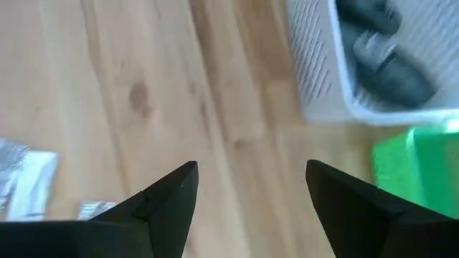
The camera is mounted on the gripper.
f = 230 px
fingertip aim correction toward the white basket located at (427, 35) (cm; use signs: + is right and up)	(18.6, 6.2)
the white basket located at (427, 35) depth along approach from fingertips (cm)	15.7
